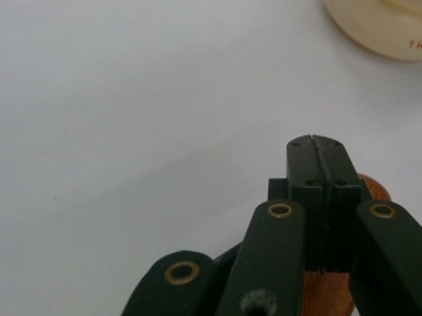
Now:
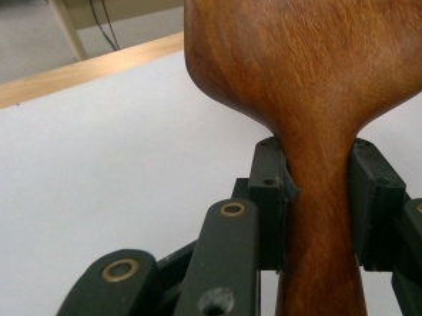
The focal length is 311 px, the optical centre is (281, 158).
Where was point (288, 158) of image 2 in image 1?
on the gripper
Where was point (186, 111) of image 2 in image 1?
[224, 22]
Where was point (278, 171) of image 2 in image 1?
on the gripper
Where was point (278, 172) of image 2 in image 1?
on the gripper
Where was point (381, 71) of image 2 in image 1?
moved
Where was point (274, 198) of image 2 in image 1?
on the gripper
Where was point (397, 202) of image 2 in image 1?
on the gripper
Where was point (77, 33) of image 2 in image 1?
out of view
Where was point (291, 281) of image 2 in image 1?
on the gripper
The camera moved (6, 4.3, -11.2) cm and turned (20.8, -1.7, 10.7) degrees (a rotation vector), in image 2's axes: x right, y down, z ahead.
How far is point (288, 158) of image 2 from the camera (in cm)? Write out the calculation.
In image 1: it moves with the camera, so can't triangulate
Estimated depth ≈ 8.3 cm
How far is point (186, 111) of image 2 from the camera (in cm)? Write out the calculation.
In image 1: (224, 22)
Lens distortion: small
Corrected for the turn = (224, 22) rotated by (-20.8, 1.7, -10.7) degrees = (225, 153)
Parallax in y = 153 - 111 = 42 px
Pixels from centre = 153 - 158 = -5 px
Depth = (focal length × move down - pixels from centre × move ahead) / parallax = (311 × 4.3 - (-5) × (-11.2)) / 42 = (1337.3 - 56) / 42 = 1281.3 / 42 = 30.5 cm
